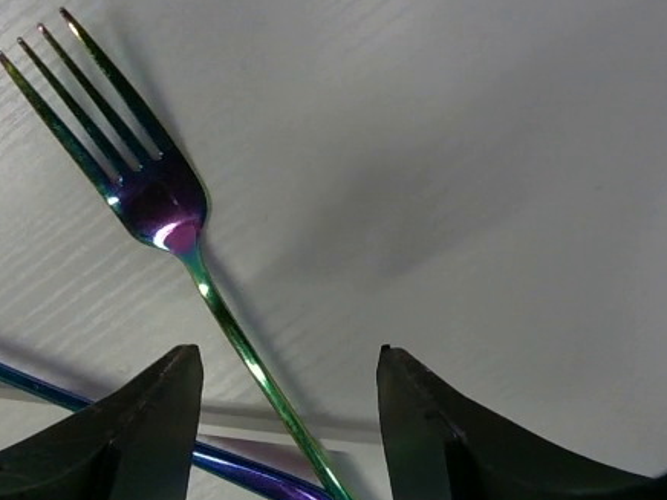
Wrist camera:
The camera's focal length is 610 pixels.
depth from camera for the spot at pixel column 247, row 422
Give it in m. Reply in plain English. The spot at pixel column 247, row 422 sits about 0.179 m away.
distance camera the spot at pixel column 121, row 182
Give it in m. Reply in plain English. The camera is 0.148 m from the spot at pixel column 121, row 182.
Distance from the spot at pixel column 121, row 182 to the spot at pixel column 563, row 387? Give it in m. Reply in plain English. 0.143 m
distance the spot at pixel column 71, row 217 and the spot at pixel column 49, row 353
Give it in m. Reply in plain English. Close to 0.042 m.
